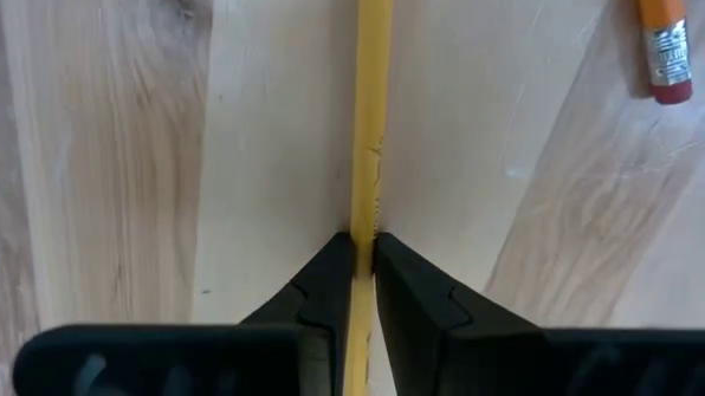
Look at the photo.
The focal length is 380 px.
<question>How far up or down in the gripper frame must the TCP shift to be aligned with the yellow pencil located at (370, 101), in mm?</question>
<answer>Up: 45 mm.</answer>
